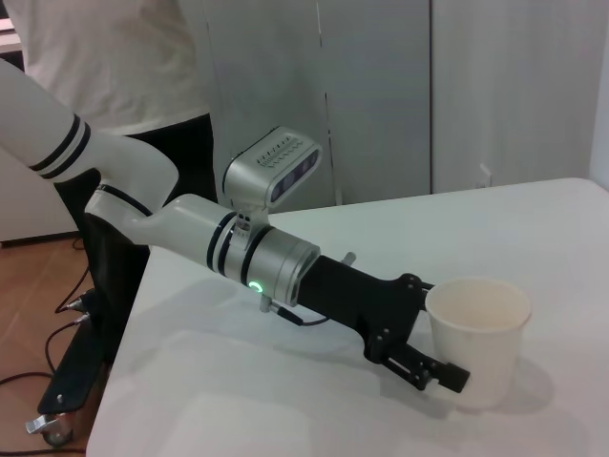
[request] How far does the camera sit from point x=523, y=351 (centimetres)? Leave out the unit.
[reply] 52.4
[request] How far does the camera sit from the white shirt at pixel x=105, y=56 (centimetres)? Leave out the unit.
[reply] 114.1
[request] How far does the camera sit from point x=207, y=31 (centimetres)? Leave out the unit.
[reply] 195.0
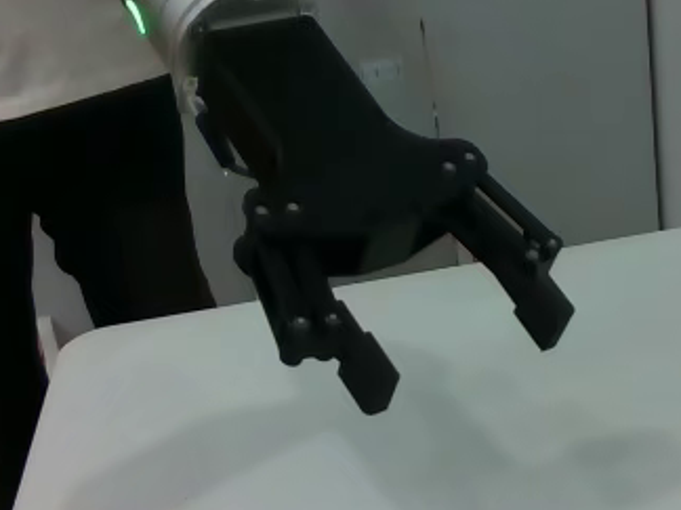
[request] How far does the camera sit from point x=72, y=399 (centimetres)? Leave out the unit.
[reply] 76.5
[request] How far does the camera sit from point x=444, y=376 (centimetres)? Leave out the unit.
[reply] 72.3
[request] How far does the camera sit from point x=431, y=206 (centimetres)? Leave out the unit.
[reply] 46.0
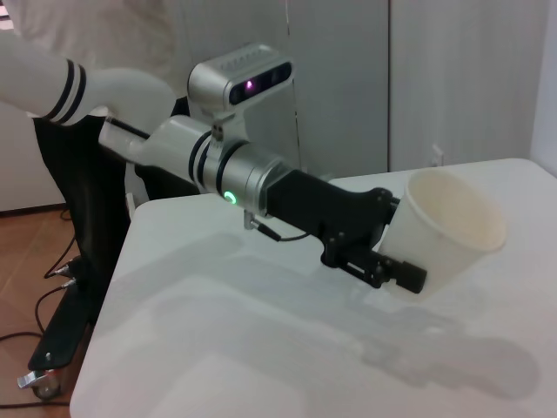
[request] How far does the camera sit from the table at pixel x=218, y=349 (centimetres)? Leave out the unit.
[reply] 51.2
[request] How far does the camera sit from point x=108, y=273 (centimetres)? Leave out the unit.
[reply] 163.9
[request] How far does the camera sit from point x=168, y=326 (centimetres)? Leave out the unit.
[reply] 54.8
